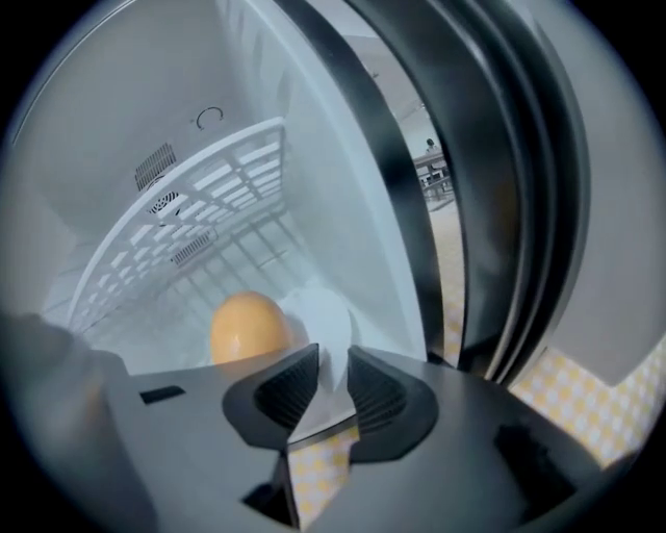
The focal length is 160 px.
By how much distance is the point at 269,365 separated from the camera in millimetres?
68

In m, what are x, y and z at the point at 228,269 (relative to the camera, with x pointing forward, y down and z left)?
(0.208, 0.005, 0.159)

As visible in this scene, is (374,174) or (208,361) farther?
(208,361)

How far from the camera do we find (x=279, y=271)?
0.233 meters

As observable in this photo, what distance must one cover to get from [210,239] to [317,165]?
0.206 meters

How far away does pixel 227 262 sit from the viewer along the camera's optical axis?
0.206 metres

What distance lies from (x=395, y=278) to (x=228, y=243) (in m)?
0.229

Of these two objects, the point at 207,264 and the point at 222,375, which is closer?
the point at 222,375

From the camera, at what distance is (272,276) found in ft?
0.758

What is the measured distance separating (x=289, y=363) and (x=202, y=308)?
228 millimetres

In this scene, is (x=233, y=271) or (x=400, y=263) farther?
(x=233, y=271)

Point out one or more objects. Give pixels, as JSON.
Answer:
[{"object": "small white plate", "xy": [323, 311]}, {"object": "orange-brown bun", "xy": [247, 327]}]

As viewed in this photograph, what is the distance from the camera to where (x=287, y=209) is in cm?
21.5

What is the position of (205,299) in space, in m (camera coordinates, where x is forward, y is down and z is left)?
(0.203, 0.053, 0.203)

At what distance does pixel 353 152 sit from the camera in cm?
4.7

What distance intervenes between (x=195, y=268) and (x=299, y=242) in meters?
0.167

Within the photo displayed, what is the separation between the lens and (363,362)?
8.0 centimetres

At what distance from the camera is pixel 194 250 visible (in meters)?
0.179
